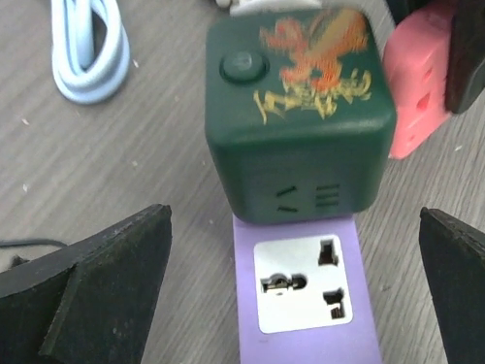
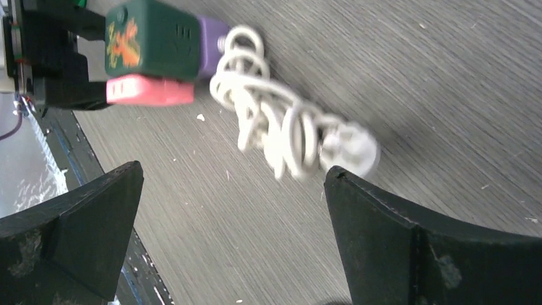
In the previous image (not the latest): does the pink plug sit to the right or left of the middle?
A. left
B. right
B
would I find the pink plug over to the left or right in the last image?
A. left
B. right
A
